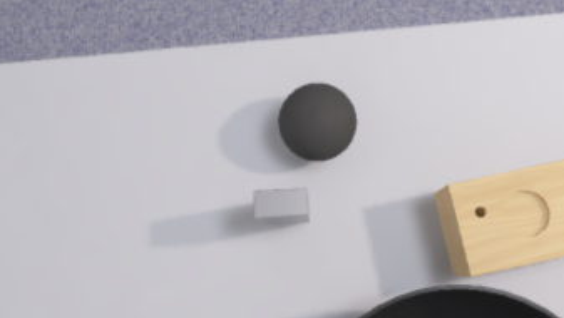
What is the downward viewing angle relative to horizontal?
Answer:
80°.
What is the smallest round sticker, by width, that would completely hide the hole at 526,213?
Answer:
3 cm.
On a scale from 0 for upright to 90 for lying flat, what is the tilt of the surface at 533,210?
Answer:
90°.
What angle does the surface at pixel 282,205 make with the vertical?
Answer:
90°.
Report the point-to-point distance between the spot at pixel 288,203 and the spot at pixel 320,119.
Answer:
6 cm.
